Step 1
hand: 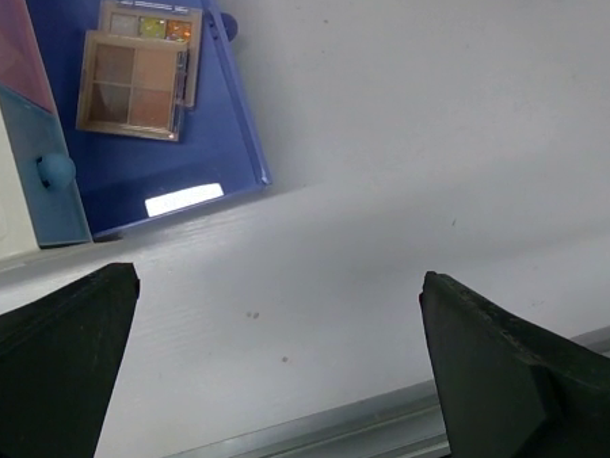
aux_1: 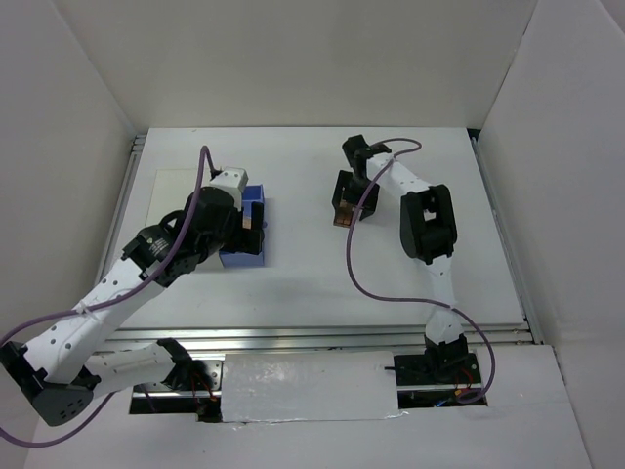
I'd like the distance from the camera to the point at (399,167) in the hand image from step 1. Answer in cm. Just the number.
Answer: 40
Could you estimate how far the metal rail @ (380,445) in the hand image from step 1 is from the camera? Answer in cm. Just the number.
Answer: 40
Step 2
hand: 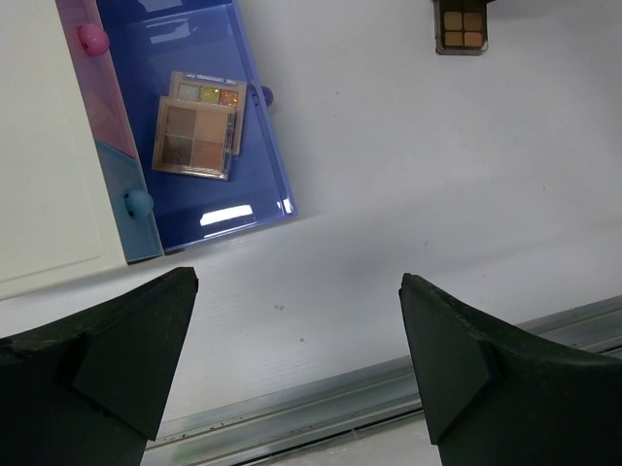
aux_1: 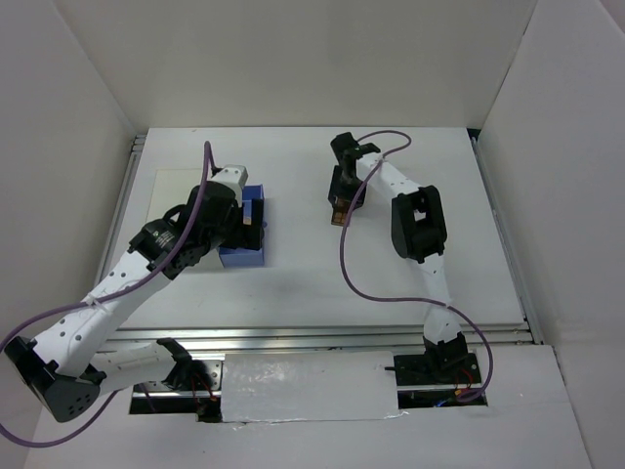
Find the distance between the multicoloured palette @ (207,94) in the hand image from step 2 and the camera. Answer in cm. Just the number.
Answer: 36
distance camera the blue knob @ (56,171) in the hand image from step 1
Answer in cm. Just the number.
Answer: 25
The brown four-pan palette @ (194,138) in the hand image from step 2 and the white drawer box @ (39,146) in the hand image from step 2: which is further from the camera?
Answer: brown four-pan palette
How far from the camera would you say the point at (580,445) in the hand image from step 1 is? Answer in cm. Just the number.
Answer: 7
